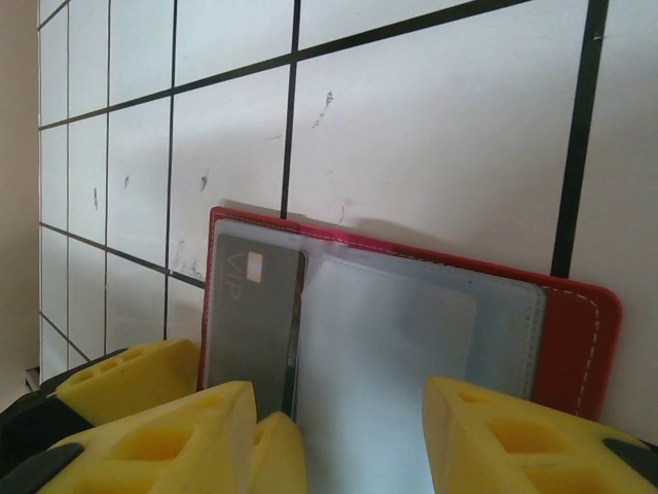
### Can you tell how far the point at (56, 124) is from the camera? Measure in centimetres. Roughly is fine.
38 centimetres

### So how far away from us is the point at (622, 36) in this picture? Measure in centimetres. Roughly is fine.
8 centimetres

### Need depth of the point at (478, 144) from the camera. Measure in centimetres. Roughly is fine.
11 centimetres

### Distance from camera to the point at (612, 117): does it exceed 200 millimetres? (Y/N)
N

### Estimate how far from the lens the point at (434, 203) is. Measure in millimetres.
116 millimetres

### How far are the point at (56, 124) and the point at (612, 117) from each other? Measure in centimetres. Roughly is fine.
45 centimetres

